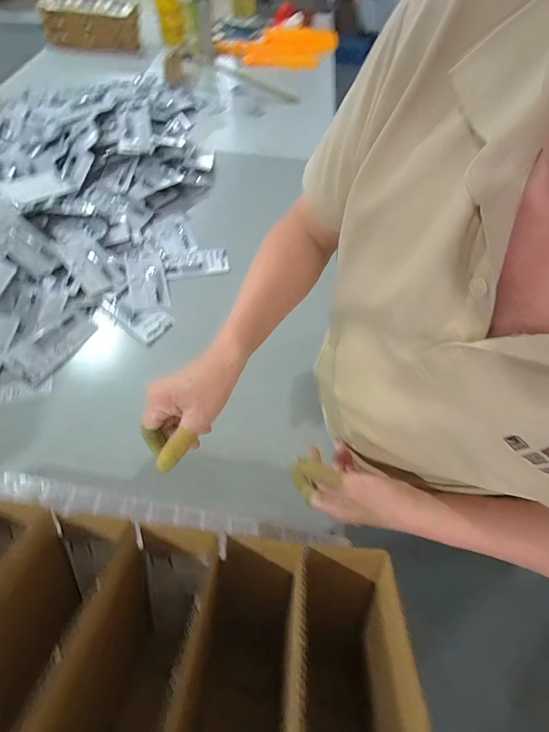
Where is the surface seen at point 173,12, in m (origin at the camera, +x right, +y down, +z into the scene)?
(-0.358, -1.257, 1.185)

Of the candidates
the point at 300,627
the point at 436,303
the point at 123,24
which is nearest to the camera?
the point at 436,303

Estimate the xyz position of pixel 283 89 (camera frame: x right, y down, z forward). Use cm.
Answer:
(3.1, -98.4, 118.7)

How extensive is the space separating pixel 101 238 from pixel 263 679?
84.6 centimetres

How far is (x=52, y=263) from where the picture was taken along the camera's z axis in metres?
0.680

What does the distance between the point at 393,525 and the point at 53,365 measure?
61.1cm

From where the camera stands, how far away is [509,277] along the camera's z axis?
188 millimetres

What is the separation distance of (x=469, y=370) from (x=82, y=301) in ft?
2.275

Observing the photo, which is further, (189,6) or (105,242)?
(189,6)

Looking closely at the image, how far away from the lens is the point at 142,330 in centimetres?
65.9

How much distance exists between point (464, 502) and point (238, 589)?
0.294 m

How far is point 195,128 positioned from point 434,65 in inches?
41.20

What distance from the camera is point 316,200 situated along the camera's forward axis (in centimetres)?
34.6

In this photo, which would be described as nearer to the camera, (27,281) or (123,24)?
(27,281)

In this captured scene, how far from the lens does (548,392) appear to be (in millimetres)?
191

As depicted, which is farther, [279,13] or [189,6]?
[279,13]

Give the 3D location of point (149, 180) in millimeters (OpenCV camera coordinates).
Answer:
(-305, -452, 813)

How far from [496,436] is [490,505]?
0.146 meters

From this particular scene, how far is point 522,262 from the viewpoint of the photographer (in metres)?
0.181

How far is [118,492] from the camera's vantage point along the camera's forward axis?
0.492m

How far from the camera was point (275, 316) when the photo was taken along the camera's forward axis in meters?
0.410

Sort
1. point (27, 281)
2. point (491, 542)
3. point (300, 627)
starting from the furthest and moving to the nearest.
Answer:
point (27, 281) → point (491, 542) → point (300, 627)

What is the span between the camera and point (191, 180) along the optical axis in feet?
2.844
